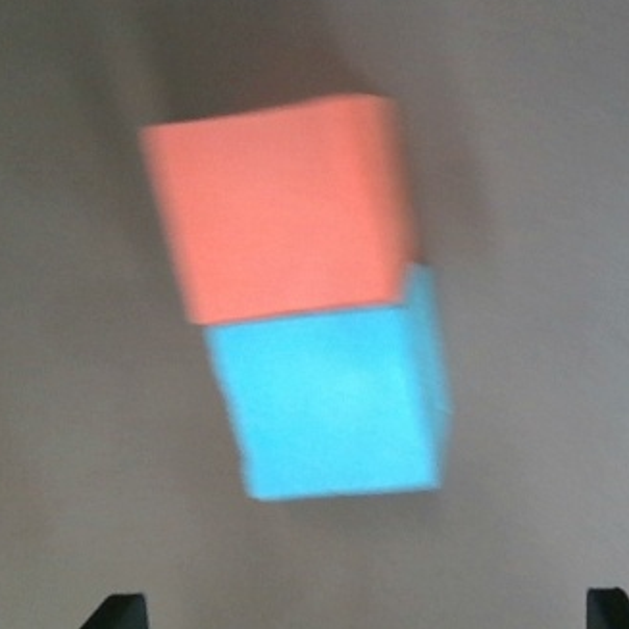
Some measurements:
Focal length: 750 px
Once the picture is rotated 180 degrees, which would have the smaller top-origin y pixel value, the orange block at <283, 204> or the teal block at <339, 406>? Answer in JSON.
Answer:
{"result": "the teal block"}
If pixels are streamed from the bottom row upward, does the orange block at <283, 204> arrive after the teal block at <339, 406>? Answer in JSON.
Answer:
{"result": "yes"}
